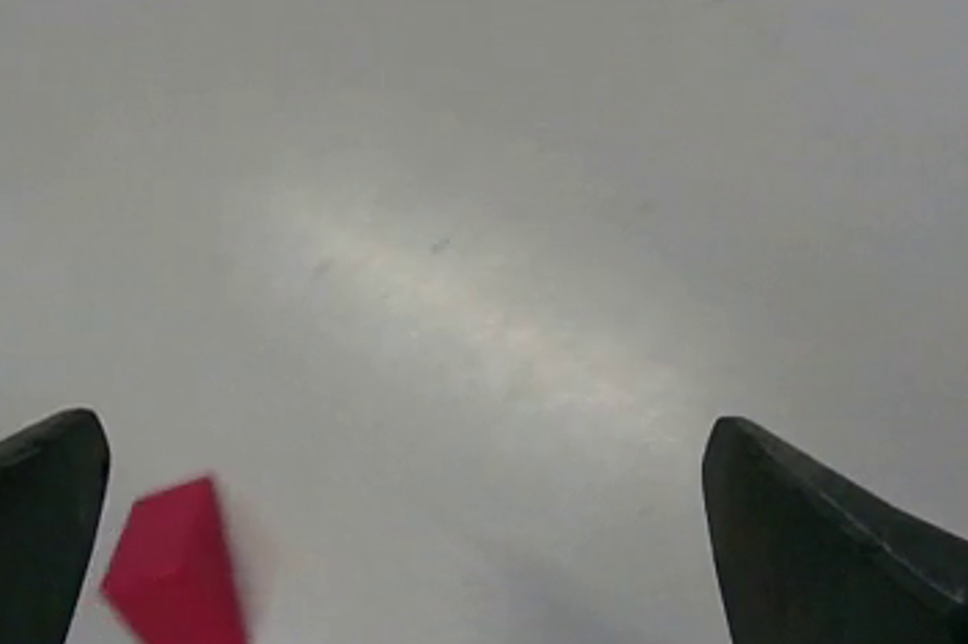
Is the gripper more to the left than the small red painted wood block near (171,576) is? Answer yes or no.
No
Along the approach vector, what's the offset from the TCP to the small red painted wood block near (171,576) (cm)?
Still 6.0 cm.
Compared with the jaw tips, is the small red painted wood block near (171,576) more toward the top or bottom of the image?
The small red painted wood block near (171,576) is closer to the bottom edge than the jaw tips.
